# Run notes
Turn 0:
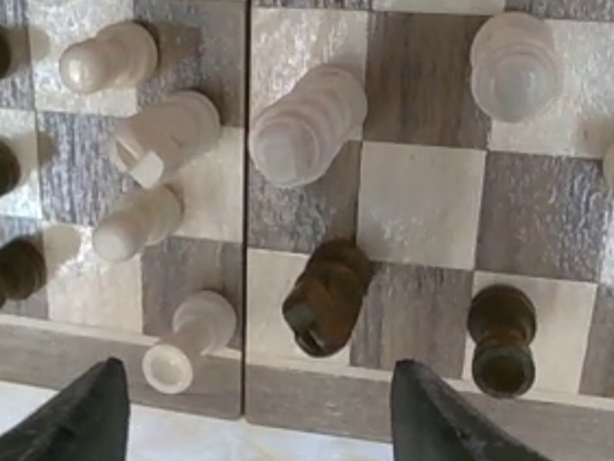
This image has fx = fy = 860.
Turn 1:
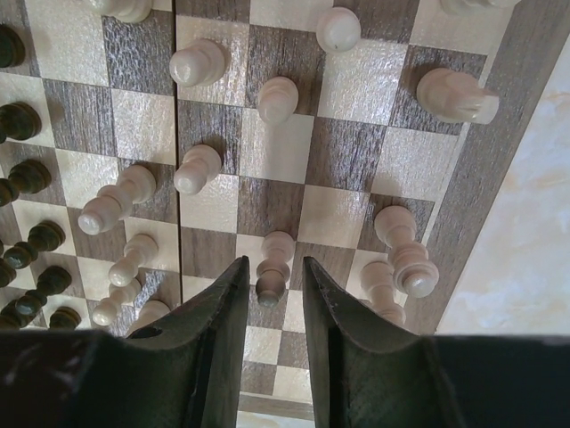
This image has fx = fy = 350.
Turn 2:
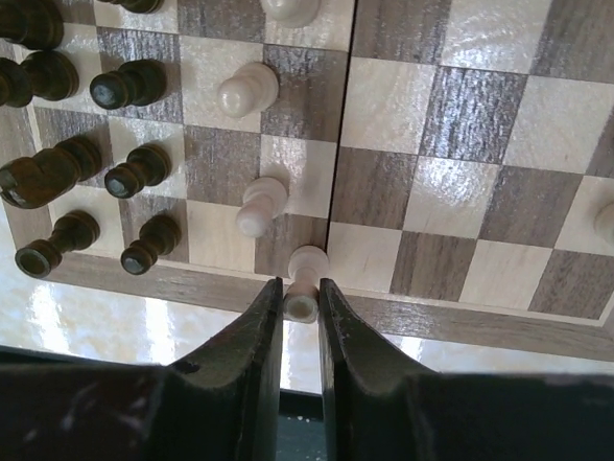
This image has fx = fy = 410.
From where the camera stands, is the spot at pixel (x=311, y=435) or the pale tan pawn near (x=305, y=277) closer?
The pale tan pawn near (x=305, y=277)
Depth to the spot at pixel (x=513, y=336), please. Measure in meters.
0.180 m
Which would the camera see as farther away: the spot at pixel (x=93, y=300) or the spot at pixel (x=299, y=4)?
The spot at pixel (x=93, y=300)
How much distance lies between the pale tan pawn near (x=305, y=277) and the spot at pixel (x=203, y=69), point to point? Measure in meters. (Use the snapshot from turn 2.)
0.083 m
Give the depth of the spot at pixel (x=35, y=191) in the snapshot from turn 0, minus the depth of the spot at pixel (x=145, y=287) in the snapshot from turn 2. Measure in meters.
0.041 m
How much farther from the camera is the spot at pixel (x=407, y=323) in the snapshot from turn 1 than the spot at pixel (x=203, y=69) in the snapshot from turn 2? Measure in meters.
0.050 m
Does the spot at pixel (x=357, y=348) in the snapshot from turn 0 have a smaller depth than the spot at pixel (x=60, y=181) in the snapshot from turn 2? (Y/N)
N
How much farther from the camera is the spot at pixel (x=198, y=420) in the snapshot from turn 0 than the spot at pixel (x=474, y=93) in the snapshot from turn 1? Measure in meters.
0.174 m
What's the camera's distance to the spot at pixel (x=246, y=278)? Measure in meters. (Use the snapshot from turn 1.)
0.127 m
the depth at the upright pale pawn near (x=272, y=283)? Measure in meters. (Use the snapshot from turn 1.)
0.140 m
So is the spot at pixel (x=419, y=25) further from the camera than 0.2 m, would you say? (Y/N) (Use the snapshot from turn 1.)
N
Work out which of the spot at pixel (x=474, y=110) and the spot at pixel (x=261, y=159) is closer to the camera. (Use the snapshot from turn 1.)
The spot at pixel (x=474, y=110)
